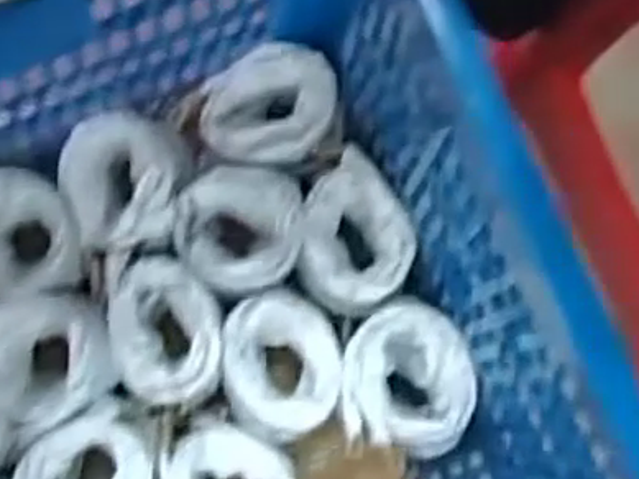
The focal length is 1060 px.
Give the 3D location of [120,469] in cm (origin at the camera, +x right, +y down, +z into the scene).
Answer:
(-14.7, 17.0, 79.2)

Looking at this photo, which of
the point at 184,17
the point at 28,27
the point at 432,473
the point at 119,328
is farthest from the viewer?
the point at 432,473

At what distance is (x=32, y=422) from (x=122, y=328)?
98mm

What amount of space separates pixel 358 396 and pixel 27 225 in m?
0.313

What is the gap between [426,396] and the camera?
0.846 metres

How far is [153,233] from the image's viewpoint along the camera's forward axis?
82.9 cm

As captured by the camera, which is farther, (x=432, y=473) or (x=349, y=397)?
(x=432, y=473)

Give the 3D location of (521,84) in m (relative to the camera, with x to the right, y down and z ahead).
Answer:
(0.163, -0.125, 0.851)

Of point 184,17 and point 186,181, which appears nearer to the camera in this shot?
point 184,17

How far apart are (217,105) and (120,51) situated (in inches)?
5.68

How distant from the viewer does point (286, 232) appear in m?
0.826

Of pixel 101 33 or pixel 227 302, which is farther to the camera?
pixel 227 302

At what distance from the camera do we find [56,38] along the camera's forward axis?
0.676m

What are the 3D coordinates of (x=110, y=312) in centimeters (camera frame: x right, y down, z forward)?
(-16.0, 5.6, 81.5)

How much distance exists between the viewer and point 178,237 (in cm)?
83.4

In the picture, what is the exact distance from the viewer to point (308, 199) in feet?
2.717

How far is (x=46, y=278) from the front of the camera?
817mm

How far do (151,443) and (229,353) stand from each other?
0.304ft

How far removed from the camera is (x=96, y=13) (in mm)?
666

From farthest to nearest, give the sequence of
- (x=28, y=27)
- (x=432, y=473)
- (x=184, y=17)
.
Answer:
1. (x=432, y=473)
2. (x=184, y=17)
3. (x=28, y=27)

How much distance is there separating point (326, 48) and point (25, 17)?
0.276 meters

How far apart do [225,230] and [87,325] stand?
0.149 m

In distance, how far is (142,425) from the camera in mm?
818
